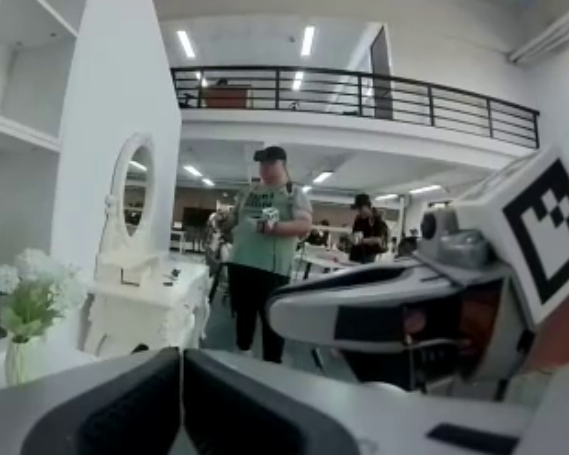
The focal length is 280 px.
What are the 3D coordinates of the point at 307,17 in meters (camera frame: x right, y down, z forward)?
(0.677, -3.752, 4.496)

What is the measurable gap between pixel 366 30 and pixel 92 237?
6.056 m

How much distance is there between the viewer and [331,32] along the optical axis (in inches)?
197.51

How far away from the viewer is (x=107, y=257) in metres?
1.166

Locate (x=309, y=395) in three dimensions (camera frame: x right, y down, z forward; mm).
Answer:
(9, 46, 74)

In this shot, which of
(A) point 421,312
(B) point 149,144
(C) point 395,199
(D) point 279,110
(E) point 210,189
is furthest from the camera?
(C) point 395,199

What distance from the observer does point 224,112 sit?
403.7 centimetres

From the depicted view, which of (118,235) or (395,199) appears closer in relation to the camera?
(118,235)

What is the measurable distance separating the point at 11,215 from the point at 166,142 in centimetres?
163.3

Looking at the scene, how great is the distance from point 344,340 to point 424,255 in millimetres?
87

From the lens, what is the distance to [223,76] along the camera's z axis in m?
4.195

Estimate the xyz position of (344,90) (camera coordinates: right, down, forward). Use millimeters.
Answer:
(1086, -2211, 4514)

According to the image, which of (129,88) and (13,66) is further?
(129,88)

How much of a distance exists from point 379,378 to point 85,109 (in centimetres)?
125.1

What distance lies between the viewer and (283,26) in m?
4.706

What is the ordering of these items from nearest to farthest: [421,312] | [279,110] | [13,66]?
[421,312], [13,66], [279,110]

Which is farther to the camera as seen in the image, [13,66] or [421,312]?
[13,66]

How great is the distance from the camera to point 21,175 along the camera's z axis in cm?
48.3

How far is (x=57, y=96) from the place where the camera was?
18.85 inches

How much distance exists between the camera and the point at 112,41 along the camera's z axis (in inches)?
39.26

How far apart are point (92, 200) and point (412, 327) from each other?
4.178 feet

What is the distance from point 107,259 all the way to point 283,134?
138.84 inches

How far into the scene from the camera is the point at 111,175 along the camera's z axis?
3.834 ft
